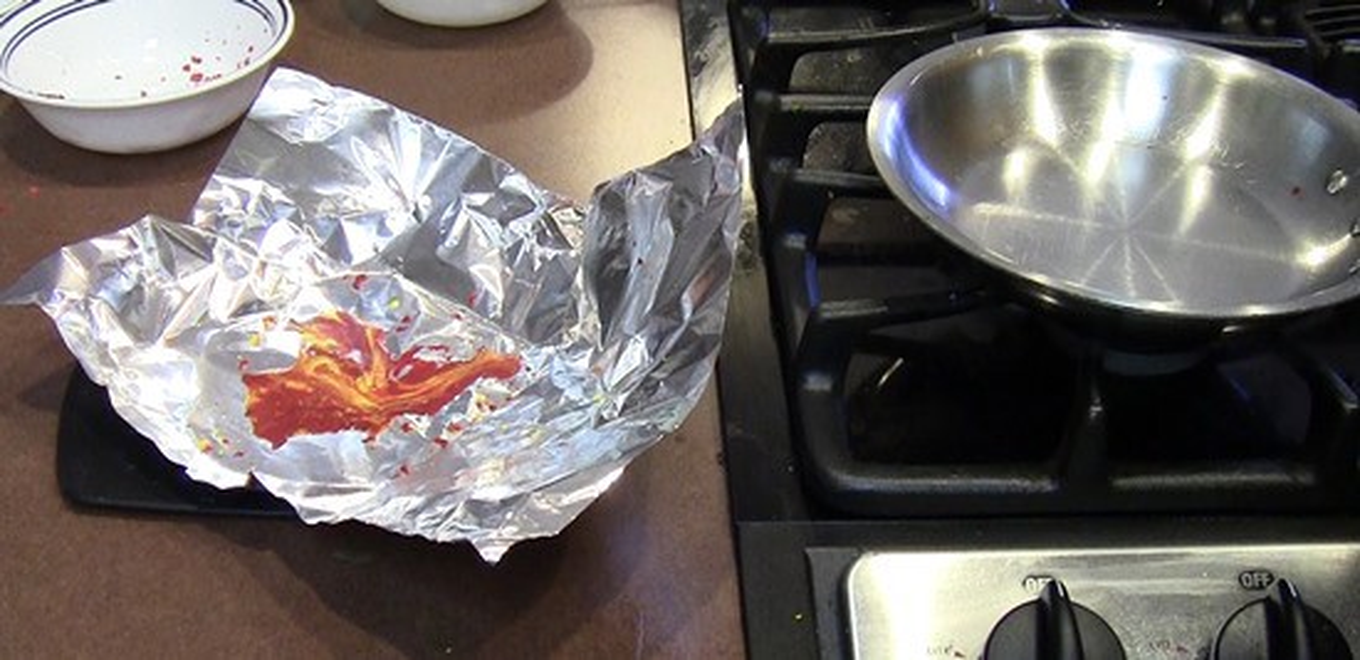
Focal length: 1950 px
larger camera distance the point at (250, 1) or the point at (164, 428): The point at (250, 1).
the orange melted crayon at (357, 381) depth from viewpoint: 891 mm.
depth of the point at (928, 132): 1005 mm.
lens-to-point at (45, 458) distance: 868 mm.
